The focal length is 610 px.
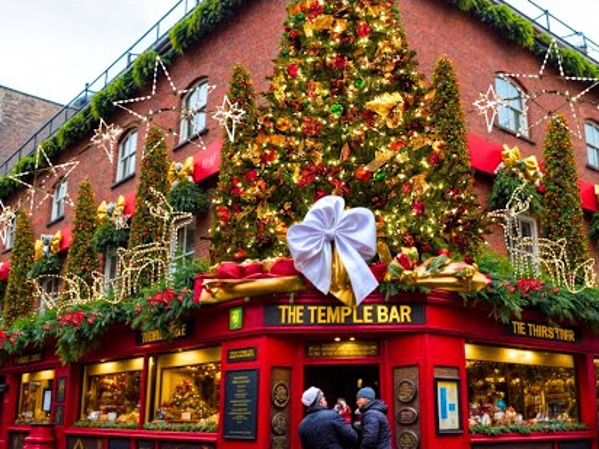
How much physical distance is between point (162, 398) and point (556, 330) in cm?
810

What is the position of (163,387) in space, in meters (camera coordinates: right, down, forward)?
(-2.78, 3.36, 12.82)

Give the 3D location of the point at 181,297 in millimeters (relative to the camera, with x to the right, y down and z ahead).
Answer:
(-2061, 1284, 10999)

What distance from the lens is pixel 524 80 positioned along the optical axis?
15.3m

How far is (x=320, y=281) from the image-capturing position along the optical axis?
955cm

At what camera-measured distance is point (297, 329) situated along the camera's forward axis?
9789mm

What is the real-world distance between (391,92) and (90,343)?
28.3 feet

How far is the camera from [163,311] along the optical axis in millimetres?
11471

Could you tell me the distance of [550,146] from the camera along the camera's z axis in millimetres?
14089

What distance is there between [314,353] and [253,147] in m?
3.92

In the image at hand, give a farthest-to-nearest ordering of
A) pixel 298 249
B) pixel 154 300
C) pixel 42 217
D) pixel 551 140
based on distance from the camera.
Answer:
pixel 42 217, pixel 551 140, pixel 154 300, pixel 298 249

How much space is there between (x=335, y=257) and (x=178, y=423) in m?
4.81

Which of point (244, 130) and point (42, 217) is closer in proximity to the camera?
point (244, 130)

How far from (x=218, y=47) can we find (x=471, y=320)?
9010 mm

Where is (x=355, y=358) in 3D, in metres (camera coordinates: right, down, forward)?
(0.93, 2.22, 10.05)

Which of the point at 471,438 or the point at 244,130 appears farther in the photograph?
the point at 244,130

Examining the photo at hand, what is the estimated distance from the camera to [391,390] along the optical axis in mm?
9752

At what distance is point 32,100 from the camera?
30.3m

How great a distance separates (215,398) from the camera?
11352 millimetres

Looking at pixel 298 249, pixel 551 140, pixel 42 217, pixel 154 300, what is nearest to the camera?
pixel 298 249

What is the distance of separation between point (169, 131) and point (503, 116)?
26.5 ft

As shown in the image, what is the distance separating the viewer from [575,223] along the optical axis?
533 inches

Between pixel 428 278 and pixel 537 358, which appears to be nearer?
pixel 428 278
